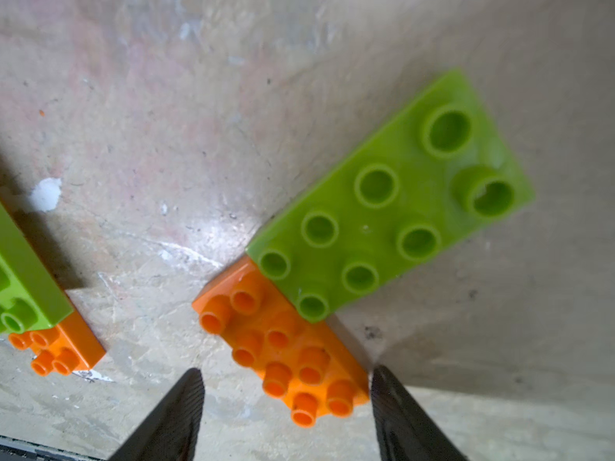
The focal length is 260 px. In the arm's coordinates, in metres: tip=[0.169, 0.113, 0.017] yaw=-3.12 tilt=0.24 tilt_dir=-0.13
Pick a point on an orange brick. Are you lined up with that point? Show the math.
Orange brick: pixel (303, 362)
Where the gripper would land: (286, 383)
Error right in the picture: about 0.006 m
Error up in the picture: about 0.015 m
Picture right, in the arm's axes = (cos(yaw), sin(yaw)) = (cos(-3.12), sin(-3.12)) = (-1.000, -0.022)
Picture up, in the arm's axes = (-sin(yaw), cos(yaw)) = (0.022, -1.000)
Move = error right * picture right + error up * picture up = 0.006 * (-1.000, -0.022) + 0.015 * (0.022, -1.000) = (-0.006, -0.015) m
Goal = tip + move = (0.169, 0.113) + (-0.006, -0.015) = (0.163, 0.098) m
Distance to move = sqrt((-0.006)^2 + (-0.015)^2) = 0.016 m
Lined up (within 0.02 m)? 0.016 < 0.02, so yes
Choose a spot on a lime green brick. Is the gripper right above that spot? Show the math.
Lime green brick: pixel (433, 179)
Where the gripper would land: (286, 383)
Error right in the picture: about 0.033 m
Error up in the picture: about 0.071 m
Picture right, in the arm's axes = (cos(yaw), sin(yaw)) = (cos(-3.12), sin(-3.12)) = (-1.000, -0.022)
Picture up, in the arm's axes = (-sin(yaw), cos(yaw)) = (0.022, -1.000)
Move = error right * picture right + error up * picture up = 0.033 * (-1.000, -0.022) + 0.071 * (0.022, -1.000) = (-0.031, -0.072) m
Goal = tip + move = (0.169, 0.113) + (-0.031, -0.072) = (0.138, 0.041) m
Distance to move = sqrt((-0.031)^2 + (-0.072)^2) = 0.078 m
Lined up (within 0.02 m)? 0.078 >= 0.02, so no
